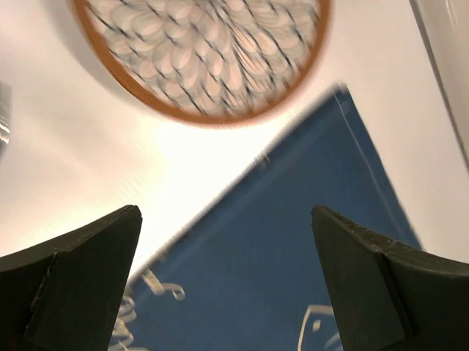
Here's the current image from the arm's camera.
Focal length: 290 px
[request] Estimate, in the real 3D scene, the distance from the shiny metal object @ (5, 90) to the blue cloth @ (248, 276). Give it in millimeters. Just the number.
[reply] 267
